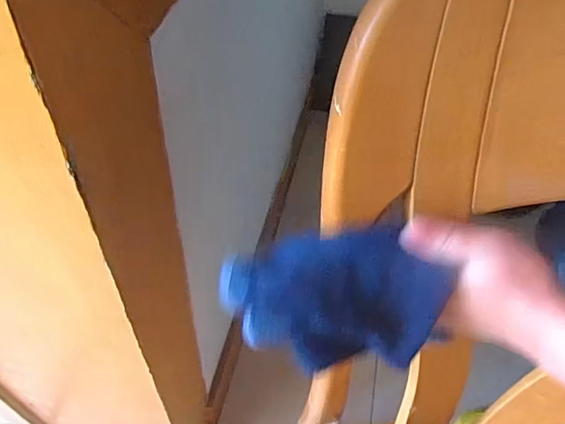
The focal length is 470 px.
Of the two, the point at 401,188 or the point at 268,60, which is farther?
the point at 268,60

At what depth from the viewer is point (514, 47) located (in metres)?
0.246

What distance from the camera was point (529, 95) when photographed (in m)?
0.263

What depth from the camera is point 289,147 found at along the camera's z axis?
1480mm

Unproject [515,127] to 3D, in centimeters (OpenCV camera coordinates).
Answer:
(13.7, -4.9, 27.4)

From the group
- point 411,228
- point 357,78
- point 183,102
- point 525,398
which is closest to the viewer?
point 357,78

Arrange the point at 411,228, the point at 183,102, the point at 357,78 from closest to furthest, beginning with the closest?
the point at 357,78, the point at 411,228, the point at 183,102

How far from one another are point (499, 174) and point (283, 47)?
4.011 ft

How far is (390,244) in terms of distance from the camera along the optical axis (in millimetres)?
290

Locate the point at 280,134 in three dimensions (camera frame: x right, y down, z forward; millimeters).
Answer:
(-7, -247, 1496)

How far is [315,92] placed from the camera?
1.478 metres

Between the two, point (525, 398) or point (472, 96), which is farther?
point (525, 398)

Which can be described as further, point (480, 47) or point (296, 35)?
point (296, 35)

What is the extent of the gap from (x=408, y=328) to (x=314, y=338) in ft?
0.197

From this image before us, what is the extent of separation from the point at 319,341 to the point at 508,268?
127 millimetres

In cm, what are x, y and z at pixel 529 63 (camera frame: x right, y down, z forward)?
(13.3, -8.0, 25.2)

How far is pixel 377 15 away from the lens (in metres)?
0.226

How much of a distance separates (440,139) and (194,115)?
3.912 ft

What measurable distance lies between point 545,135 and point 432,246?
0.309 feet

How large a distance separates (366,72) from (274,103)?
4.217 ft

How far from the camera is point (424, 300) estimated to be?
29.2cm

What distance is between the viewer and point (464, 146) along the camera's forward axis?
275 mm

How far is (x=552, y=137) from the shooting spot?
0.921 feet
